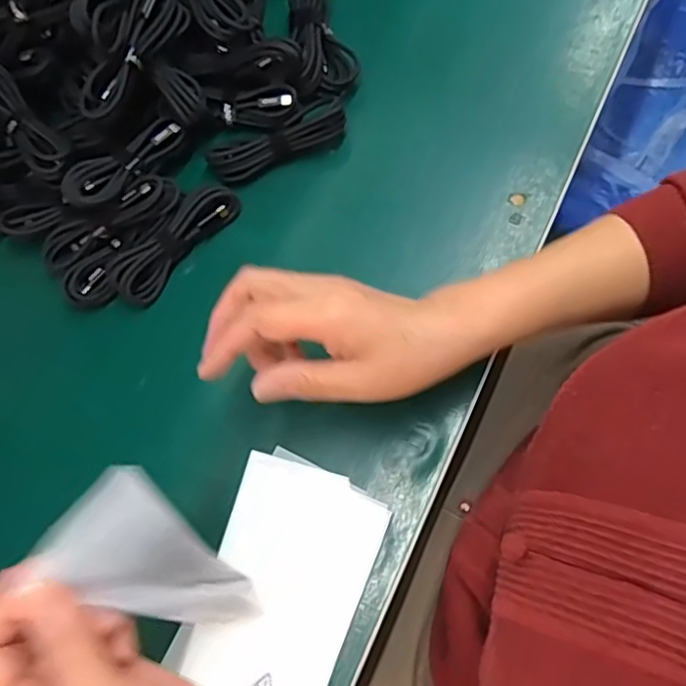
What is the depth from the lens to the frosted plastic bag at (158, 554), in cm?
30.9
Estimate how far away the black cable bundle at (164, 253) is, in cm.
45.7
